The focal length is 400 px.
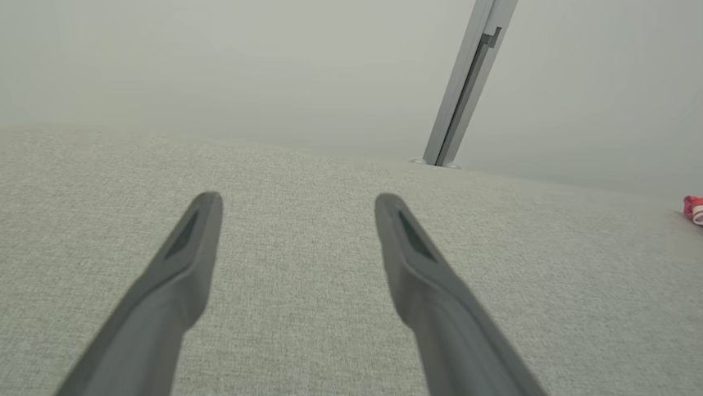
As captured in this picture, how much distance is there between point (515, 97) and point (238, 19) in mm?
508

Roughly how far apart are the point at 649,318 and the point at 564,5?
55.1cm

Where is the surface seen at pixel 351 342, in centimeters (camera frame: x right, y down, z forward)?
(-0.1, 8.4, 23.9)

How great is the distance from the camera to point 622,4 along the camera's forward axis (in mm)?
673

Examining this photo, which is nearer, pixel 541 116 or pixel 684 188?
pixel 541 116

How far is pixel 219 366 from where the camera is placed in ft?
0.686

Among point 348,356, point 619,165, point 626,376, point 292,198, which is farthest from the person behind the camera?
point 619,165

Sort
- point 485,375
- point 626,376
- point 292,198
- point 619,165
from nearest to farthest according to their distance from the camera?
point 485,375 → point 626,376 → point 292,198 → point 619,165

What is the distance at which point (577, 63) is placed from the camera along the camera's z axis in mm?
722

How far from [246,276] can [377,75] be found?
0.525 m

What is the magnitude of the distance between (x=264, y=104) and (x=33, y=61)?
416 mm

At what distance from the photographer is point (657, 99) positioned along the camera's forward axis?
770mm

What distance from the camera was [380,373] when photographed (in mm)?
227

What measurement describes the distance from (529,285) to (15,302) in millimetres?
340

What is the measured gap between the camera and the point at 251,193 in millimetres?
349

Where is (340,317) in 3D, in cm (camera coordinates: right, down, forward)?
(-0.7, 7.4, 25.2)

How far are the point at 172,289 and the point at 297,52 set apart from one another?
2.149 feet

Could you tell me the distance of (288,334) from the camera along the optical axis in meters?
0.234

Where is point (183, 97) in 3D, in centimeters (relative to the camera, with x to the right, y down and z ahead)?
(-30.4, -18.3, 69.3)

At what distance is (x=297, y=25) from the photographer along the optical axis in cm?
64.4

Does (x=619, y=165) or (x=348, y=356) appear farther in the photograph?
(x=619, y=165)

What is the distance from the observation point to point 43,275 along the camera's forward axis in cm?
22.9

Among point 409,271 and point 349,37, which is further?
point 349,37
